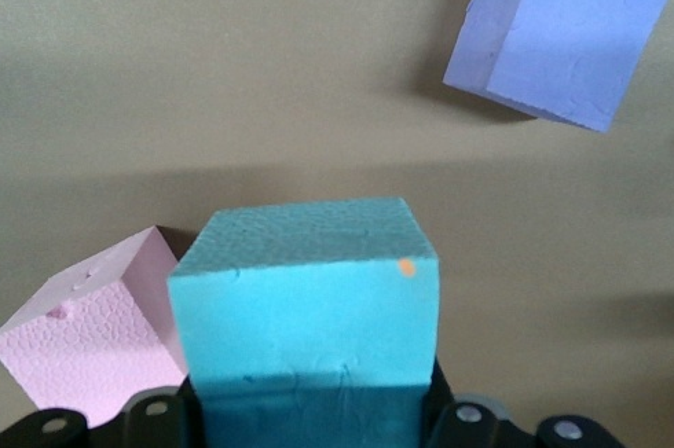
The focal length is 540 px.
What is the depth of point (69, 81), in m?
0.249
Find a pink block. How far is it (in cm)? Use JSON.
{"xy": [92, 341], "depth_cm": 21.7}
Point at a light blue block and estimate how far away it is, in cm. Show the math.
Position in the image: (306, 303)
Endpoints: (185, 351), (435, 349)
Size in pixels = sqrt((435 - 185)^2 + (351 - 349)^2) = 250 px
Actual size ≈ 5.5 cm
Distance = focal length * actual size / size in pixels = 540 * 5.5 / 250 = 11.9 cm
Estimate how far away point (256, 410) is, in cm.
12.0
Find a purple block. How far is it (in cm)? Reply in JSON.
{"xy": [557, 28], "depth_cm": 21.1}
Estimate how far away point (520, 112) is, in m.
0.279
